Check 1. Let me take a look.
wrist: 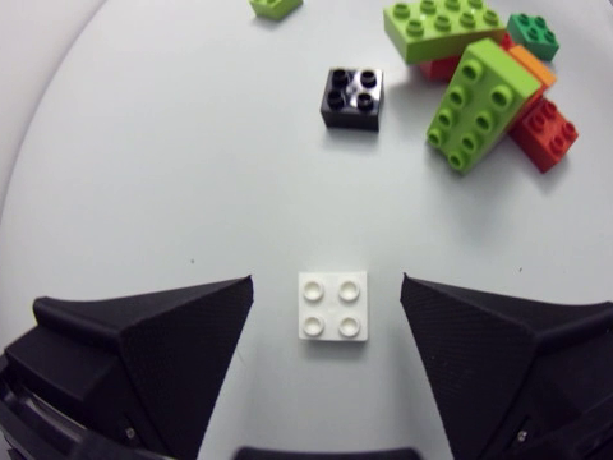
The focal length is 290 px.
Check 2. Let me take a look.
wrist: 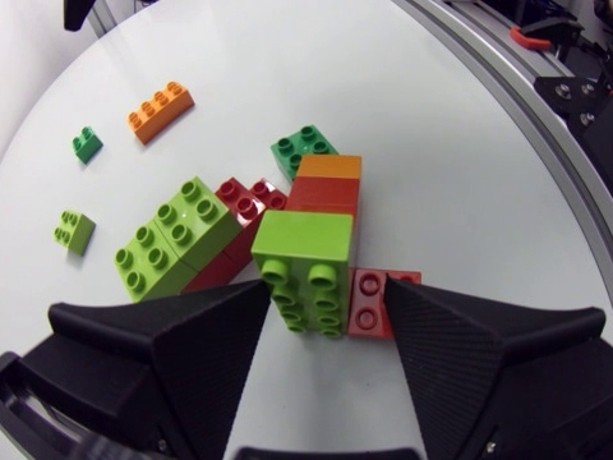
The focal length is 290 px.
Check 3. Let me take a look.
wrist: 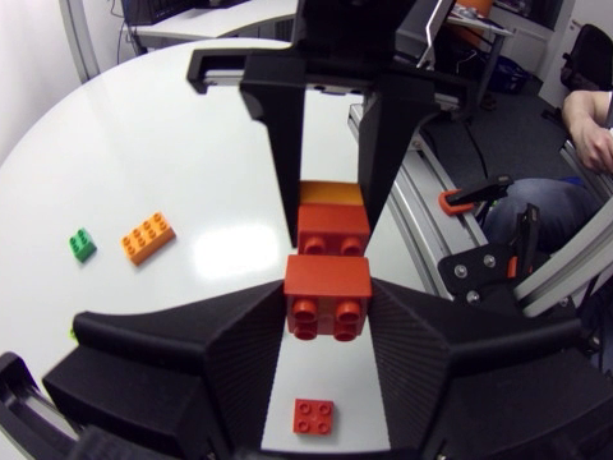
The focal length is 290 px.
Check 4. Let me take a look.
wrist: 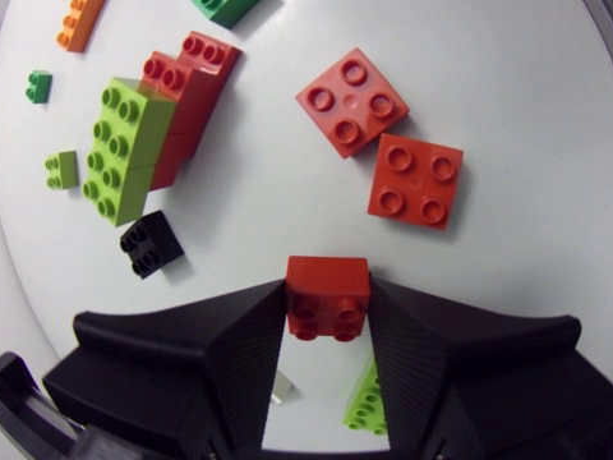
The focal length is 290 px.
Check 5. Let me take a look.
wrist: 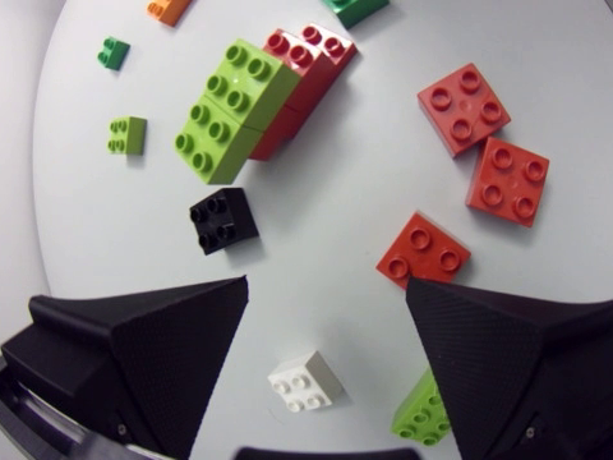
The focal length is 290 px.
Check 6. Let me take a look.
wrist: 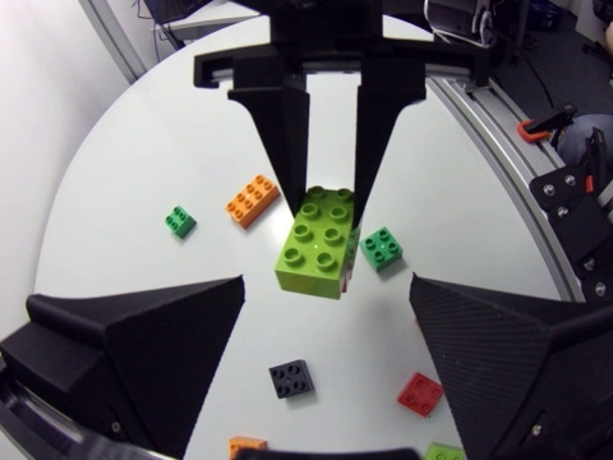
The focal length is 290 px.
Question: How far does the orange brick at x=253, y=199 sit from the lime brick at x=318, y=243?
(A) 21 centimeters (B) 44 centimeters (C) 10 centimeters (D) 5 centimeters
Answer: (A) 21 centimeters

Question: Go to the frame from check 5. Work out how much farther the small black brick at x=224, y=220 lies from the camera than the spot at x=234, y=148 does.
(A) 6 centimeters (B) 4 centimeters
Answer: (B) 4 centimeters

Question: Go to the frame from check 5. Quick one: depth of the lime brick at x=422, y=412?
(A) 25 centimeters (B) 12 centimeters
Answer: (B) 12 centimeters

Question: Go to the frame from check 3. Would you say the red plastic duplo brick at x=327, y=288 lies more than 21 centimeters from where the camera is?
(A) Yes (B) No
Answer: (B) No

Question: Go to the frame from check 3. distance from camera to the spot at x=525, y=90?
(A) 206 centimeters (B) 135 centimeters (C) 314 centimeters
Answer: (A) 206 centimeters

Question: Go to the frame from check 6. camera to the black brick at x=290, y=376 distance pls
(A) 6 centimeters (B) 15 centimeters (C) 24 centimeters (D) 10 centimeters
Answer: (C) 24 centimeters

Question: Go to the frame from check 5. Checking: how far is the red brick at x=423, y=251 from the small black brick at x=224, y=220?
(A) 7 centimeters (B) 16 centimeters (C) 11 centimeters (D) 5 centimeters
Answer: (C) 11 centimeters

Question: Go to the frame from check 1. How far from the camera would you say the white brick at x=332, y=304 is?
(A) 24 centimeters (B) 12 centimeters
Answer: (B) 12 centimeters

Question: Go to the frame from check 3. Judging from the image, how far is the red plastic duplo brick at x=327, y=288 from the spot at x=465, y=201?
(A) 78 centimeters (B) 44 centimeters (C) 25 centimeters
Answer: (C) 25 centimeters

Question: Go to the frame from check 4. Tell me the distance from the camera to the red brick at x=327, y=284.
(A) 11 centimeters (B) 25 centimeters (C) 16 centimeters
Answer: (A) 11 centimeters

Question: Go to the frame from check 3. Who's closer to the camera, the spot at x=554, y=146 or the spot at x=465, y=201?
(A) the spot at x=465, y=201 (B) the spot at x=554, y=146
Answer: (A) the spot at x=465, y=201

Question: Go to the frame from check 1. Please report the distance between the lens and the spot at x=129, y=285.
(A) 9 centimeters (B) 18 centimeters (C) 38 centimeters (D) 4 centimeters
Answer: (B) 18 centimeters

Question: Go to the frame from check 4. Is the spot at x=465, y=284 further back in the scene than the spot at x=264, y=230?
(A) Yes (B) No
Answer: (B) No

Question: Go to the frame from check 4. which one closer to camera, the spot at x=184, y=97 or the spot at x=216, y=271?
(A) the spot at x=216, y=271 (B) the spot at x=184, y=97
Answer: (B) the spot at x=184, y=97

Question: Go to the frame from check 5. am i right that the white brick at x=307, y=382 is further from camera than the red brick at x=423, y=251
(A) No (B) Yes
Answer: (B) Yes

